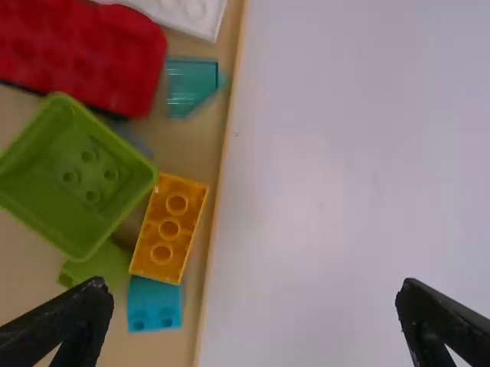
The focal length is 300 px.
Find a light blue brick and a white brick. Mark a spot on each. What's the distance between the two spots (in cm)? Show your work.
Light blue brick: at (155, 305), depth ≈ 18.2 cm
White brick: at (192, 14), depth ≈ 18.0 cm
Offset across the image ≈ 17.9 cm
Depth offset = 18.2 - 18.0 = 0.2 cm
Distance = √(offset across the image² + depth offset²) = √(17.9² + 0.2²) = 17.9 cm
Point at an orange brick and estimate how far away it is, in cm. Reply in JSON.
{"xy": [169, 228], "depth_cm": 18.3}
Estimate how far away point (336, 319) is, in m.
0.233
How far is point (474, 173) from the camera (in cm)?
23.3
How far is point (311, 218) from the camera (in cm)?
22.1
